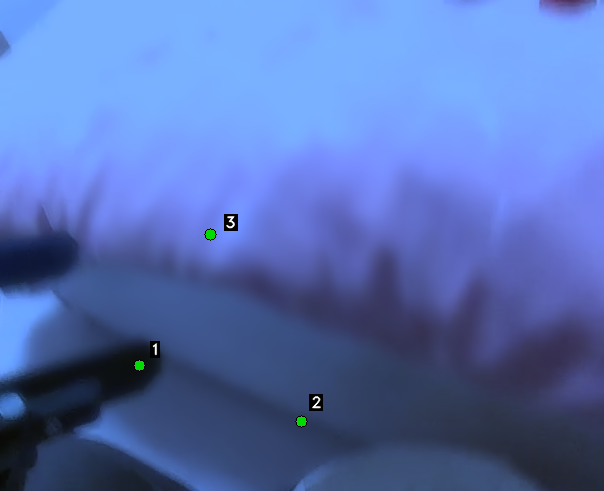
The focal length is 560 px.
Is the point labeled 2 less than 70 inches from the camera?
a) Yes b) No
a
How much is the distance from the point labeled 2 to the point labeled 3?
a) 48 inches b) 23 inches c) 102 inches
b
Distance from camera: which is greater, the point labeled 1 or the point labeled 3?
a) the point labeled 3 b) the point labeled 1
a
